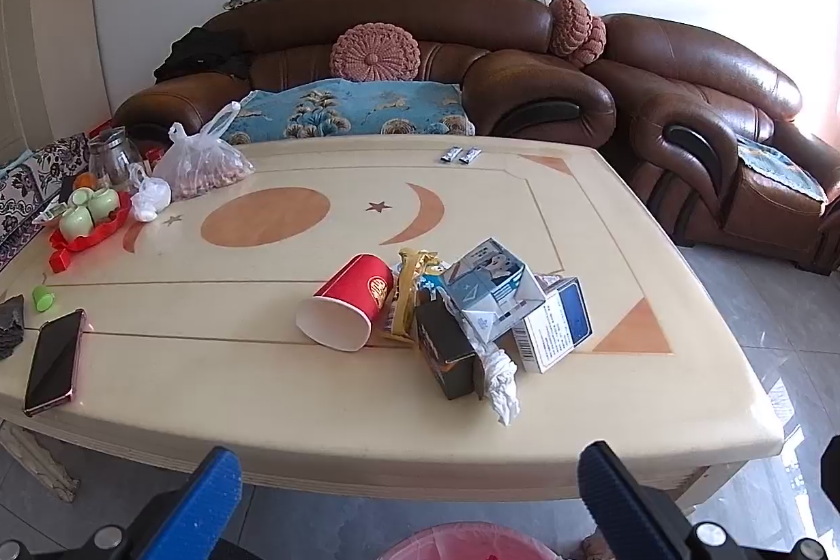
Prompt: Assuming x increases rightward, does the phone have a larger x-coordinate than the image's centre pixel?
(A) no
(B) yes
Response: (A)

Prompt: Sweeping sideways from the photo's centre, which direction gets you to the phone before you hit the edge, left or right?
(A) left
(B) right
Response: (A)

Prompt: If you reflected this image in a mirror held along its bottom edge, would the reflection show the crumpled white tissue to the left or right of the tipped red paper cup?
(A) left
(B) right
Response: (B)

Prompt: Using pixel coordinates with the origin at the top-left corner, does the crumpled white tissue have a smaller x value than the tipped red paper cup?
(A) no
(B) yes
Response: (A)

